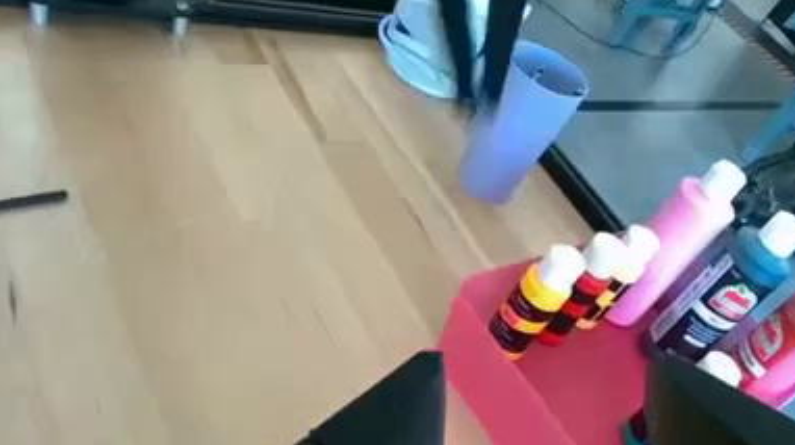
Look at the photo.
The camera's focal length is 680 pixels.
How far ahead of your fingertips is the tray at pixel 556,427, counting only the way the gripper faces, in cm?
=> 24.0 cm or so.
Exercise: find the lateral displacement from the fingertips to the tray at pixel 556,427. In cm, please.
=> 2.7 cm right, roughly.
